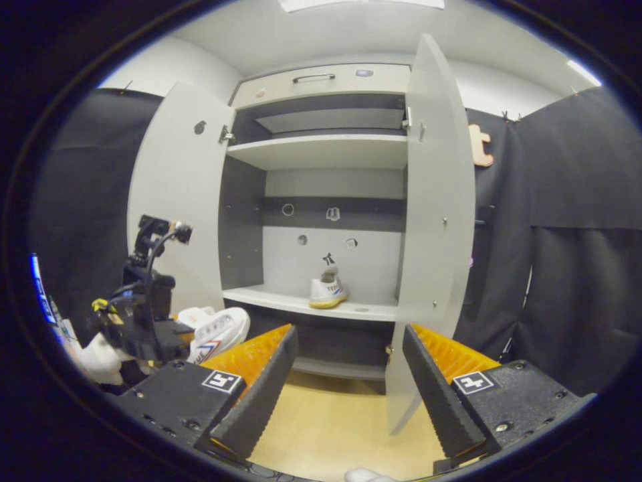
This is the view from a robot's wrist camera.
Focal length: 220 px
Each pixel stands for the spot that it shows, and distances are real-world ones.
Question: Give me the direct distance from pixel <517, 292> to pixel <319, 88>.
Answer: ~50.7 in

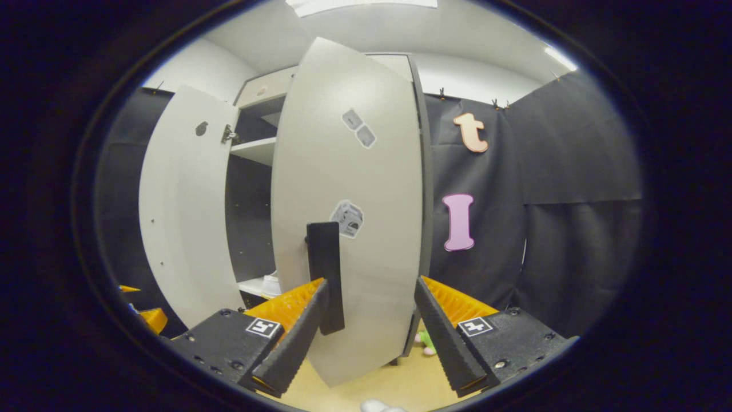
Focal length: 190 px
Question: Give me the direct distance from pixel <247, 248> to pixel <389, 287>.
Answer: ~18.2 in

